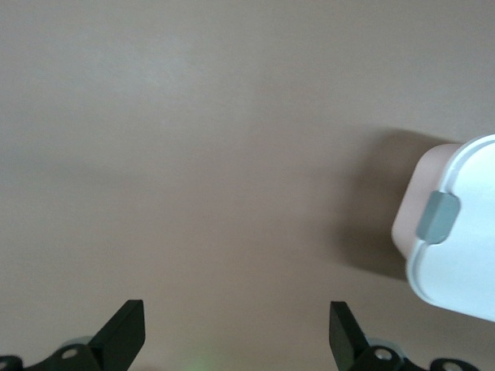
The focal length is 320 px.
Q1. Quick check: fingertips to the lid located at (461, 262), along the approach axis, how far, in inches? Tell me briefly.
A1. 9.2 inches in the pointing direction.

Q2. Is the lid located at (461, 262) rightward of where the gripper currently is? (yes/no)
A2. Yes

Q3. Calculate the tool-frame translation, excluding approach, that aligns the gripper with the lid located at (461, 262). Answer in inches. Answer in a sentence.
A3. It's 10.7 inches to the right and 1.6 inches down in the gripper's frame.

